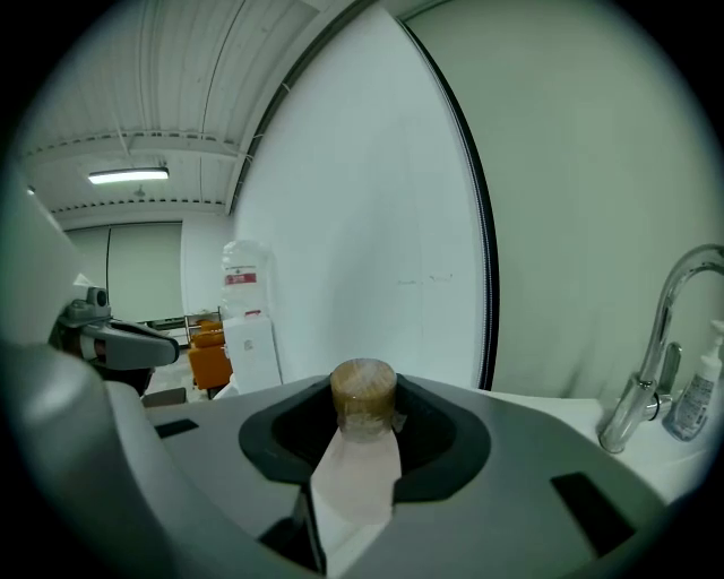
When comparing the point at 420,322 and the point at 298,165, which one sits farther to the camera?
the point at 298,165

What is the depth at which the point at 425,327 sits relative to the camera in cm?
30.7

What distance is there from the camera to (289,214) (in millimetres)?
734

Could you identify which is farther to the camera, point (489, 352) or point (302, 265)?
point (302, 265)

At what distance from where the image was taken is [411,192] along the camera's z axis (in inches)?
12.16

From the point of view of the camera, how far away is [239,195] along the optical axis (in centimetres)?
239.4

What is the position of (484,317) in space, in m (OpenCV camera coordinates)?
(0.230, 0.052, 0.289)

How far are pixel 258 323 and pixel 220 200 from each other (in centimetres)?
359.3

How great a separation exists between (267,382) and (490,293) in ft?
3.966

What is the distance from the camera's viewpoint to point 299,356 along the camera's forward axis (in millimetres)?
744

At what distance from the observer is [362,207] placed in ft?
1.324

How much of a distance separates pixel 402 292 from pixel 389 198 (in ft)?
0.677

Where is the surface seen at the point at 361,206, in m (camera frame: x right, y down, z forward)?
(-0.010, -0.212, 0.406)

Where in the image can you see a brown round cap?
(362,395)

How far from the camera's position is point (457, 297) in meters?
0.264

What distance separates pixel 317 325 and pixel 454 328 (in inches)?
18.18

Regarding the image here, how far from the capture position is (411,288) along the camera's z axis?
0.326 m

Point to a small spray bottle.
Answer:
(694, 397)

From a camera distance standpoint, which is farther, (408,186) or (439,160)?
(408,186)
